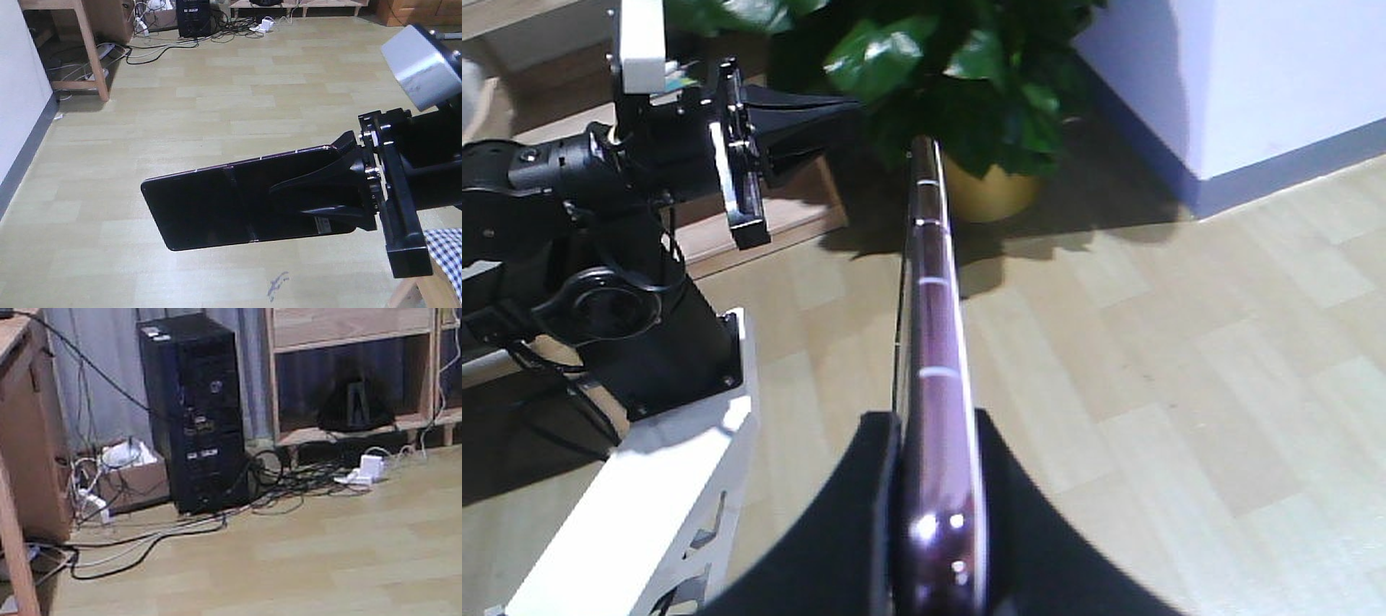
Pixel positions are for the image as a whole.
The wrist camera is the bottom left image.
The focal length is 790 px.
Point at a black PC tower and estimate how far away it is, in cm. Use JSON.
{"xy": [197, 410], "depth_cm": 256.8}
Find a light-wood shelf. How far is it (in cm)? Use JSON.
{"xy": [429, 323], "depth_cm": 278.7}
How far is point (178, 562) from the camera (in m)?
2.40
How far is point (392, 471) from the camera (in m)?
2.86
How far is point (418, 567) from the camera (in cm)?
217.0
